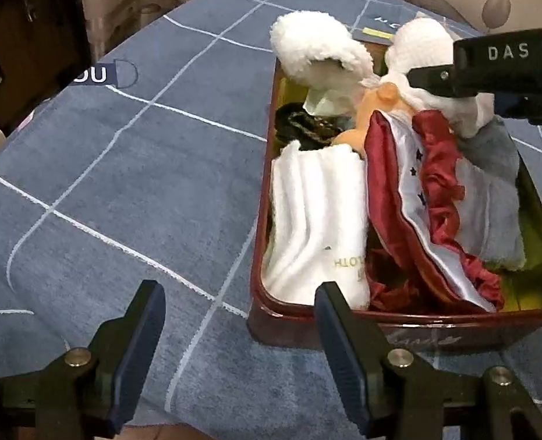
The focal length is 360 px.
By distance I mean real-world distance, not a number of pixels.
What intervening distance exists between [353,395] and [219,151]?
0.660 feet

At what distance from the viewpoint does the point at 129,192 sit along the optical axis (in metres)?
0.22

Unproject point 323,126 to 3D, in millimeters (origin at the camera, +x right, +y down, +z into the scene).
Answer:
(34, -59, 222)

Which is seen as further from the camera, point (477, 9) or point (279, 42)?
point (477, 9)

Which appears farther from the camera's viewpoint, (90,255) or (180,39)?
(180,39)

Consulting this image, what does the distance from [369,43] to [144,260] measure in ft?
0.80

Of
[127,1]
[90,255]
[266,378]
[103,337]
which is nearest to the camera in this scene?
[103,337]

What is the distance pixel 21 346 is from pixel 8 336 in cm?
1.3

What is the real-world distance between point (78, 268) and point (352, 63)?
20.2 cm

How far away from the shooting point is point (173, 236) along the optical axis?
0.20 metres

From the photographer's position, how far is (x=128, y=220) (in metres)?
0.20

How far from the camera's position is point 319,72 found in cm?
20.8

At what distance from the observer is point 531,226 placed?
0.603 feet

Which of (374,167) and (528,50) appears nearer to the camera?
(528,50)

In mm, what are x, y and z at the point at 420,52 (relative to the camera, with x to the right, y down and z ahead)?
(98, -104, 196)

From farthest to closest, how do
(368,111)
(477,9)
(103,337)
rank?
(477,9), (368,111), (103,337)

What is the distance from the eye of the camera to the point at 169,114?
10.38 inches

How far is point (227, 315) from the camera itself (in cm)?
17.7

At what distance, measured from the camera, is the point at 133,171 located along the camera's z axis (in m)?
0.23

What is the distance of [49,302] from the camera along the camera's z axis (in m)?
0.17

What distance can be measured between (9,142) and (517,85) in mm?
336

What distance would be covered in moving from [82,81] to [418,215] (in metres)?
0.28

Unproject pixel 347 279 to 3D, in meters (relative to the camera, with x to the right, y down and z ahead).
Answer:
(0.035, 0.028, 0.161)
